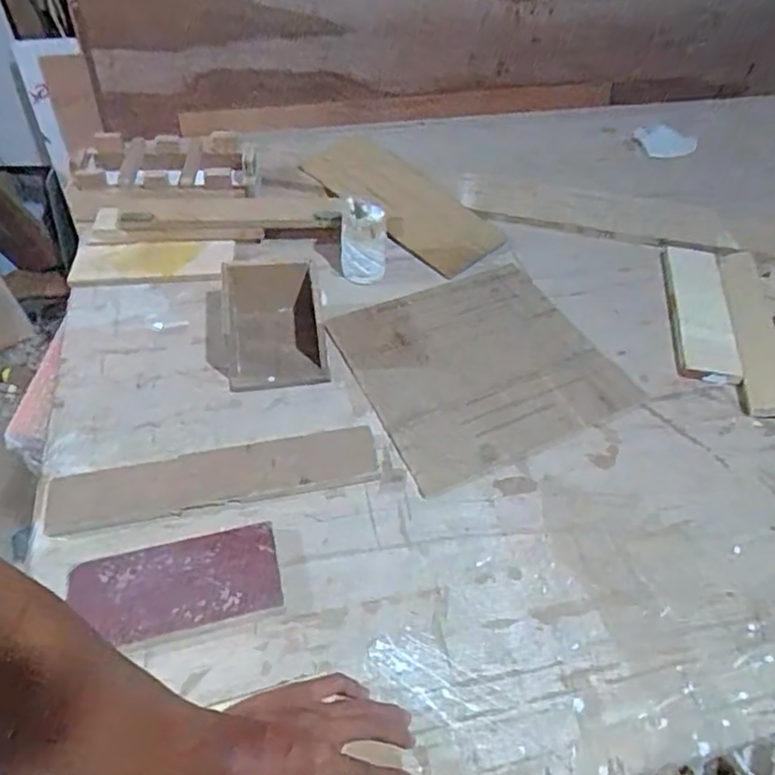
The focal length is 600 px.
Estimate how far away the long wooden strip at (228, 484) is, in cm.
65.5
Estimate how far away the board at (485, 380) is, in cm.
78.2
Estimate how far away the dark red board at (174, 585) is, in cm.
57.9
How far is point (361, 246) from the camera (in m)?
0.832
